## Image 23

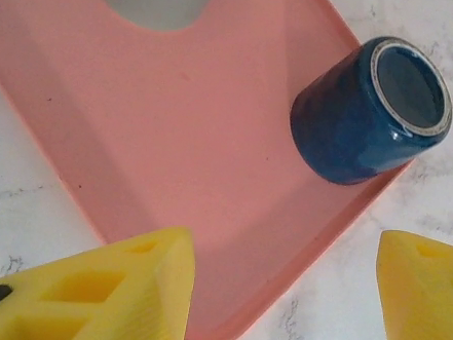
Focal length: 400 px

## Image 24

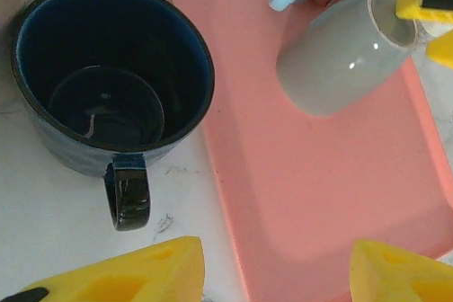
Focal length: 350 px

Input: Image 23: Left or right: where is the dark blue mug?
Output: Right.
